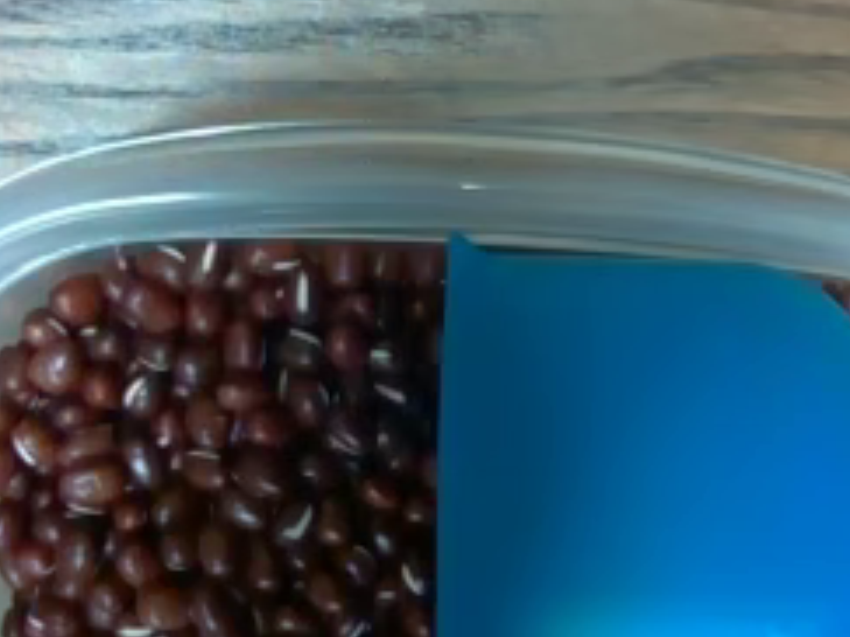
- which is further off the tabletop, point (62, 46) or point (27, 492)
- Point (27, 492)
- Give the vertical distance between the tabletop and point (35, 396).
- 1.9 inches
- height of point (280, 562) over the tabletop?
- 2.2 inches
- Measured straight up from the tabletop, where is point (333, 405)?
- 2.3 inches
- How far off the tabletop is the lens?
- 7.7 inches
